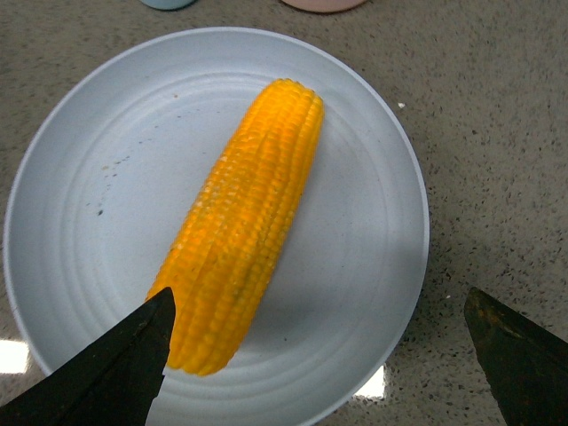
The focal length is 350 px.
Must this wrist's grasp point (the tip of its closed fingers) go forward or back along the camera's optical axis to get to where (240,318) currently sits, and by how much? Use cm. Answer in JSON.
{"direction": "forward", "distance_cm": 6.3}

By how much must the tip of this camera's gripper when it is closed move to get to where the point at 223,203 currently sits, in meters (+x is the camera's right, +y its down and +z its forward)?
(-0.036, -0.029, 0.062)

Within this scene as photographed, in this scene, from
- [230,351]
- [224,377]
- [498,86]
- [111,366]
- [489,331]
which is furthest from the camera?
[498,86]

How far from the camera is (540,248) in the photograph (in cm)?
20.3

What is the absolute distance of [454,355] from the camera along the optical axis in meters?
0.193

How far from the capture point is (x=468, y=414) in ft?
0.613

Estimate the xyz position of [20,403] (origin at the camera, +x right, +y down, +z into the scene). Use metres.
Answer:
(-0.046, 0.032, 0.061)

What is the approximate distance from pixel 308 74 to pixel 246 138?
0.211ft

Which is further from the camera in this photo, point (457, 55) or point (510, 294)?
point (457, 55)

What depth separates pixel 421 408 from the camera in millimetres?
189

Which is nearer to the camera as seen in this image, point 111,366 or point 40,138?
point 111,366

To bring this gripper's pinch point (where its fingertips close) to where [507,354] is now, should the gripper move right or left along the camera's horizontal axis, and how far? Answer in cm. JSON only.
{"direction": "right", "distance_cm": 4.6}

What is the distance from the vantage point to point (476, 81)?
0.226 m

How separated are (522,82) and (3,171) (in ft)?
1.112

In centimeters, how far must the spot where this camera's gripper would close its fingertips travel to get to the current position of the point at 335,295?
9.7

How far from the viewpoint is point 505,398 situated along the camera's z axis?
0.086 metres

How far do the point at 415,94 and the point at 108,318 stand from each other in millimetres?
230

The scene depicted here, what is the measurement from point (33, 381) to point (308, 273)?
0.167 m

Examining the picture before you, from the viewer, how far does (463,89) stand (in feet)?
0.738

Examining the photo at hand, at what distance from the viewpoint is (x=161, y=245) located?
0.205 m

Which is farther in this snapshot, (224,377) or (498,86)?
(498,86)

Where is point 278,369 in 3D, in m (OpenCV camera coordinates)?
(-0.003, 0.080, 0.185)

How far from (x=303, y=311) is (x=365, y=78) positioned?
0.152 meters

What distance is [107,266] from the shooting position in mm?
204

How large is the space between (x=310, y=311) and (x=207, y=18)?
207 millimetres

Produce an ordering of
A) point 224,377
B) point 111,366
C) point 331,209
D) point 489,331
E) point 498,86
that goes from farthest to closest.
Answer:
1. point 498,86
2. point 331,209
3. point 224,377
4. point 489,331
5. point 111,366

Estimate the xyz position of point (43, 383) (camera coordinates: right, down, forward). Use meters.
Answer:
(-0.045, 0.031, 0.065)
